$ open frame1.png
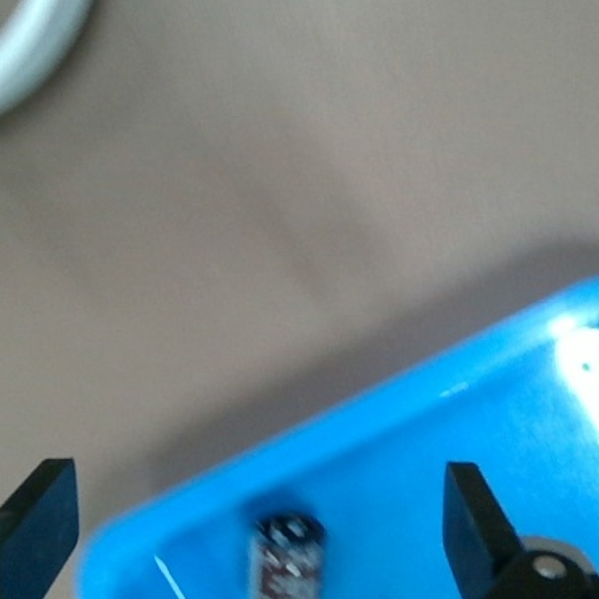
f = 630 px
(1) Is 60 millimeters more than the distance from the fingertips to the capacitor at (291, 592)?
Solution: no
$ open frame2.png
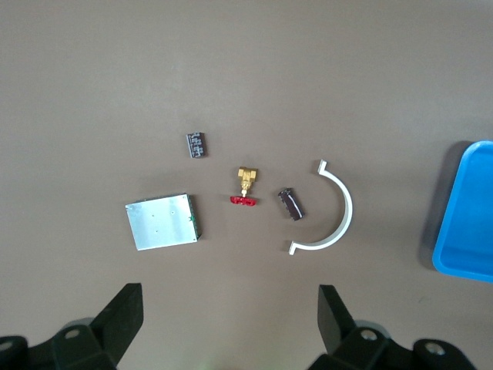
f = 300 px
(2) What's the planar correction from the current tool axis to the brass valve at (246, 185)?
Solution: right by 4 millimeters, then up by 31 millimeters
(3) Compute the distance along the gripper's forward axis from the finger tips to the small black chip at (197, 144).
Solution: 425 millimeters
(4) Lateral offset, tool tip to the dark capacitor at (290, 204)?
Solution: right by 90 millimeters
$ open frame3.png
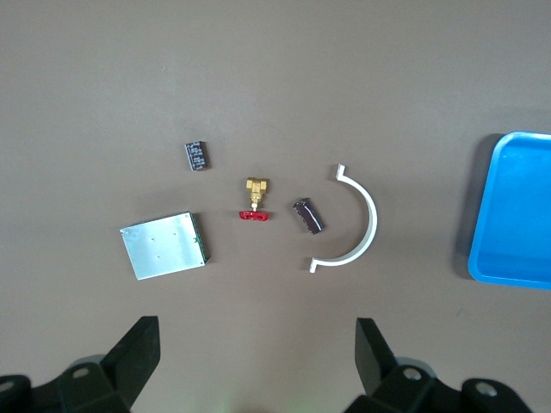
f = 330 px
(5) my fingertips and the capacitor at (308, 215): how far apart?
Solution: 423 millimeters
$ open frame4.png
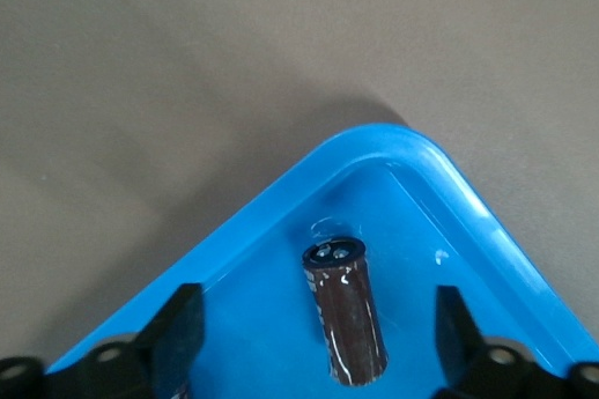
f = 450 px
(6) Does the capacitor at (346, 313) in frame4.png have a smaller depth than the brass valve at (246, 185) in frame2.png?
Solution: yes
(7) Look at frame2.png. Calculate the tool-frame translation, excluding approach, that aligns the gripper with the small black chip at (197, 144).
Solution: left by 90 millimeters, then up by 110 millimeters
